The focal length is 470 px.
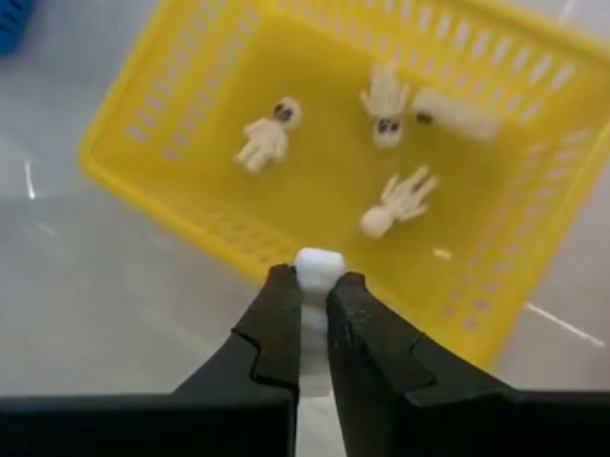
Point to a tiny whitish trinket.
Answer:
[318,264]

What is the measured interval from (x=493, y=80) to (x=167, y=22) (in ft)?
0.399

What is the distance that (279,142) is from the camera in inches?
7.90

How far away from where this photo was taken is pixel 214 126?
8.38 inches

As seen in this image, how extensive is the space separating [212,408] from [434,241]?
17.2cm

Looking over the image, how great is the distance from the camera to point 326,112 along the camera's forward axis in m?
0.207

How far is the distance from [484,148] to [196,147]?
0.123 meters

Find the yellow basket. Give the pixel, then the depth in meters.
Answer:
(182, 180), 0.207 meters

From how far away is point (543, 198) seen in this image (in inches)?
6.13

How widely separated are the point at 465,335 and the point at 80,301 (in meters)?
0.173

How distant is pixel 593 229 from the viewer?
0.192 m

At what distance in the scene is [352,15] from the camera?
186 millimetres

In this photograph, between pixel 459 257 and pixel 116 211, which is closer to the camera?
pixel 459 257

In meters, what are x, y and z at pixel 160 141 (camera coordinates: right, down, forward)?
(-0.060, -0.036, 0.190)

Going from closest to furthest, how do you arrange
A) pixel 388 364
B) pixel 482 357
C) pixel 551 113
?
pixel 388 364, pixel 482 357, pixel 551 113

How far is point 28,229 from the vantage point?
0.748 feet

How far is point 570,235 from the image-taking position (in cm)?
19.3

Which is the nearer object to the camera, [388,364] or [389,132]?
[388,364]

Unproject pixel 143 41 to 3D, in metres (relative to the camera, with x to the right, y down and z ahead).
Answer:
(-0.058, -0.067, 0.164)
